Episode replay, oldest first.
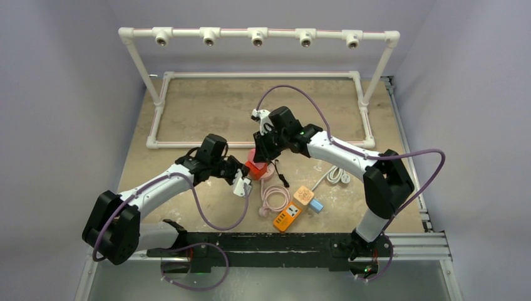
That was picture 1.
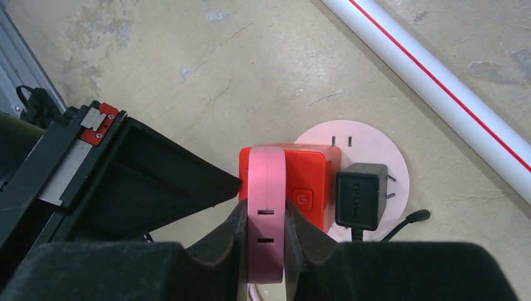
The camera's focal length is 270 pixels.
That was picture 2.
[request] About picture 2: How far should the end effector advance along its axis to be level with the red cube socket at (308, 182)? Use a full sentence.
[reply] Moving straight along its axis, the tool tip reaches the level of the red cube socket at (308, 182) after 12 millimeters.
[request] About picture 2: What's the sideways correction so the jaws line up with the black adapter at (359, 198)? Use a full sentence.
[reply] The sideways correction needed to align the end effector with the black adapter at (359, 198) is 55 millimeters to the right.
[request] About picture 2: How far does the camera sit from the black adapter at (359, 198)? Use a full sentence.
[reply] The camera is separated from the black adapter at (359, 198) by 162 millimeters.
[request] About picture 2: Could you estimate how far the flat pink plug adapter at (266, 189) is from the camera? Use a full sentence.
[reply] The flat pink plug adapter at (266, 189) is at a depth of 115 millimeters.
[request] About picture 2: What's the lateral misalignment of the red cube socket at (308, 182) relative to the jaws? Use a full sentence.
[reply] Relative to the jaws, the side-to-side position of the red cube socket at (308, 182) is 23 millimeters to the right.
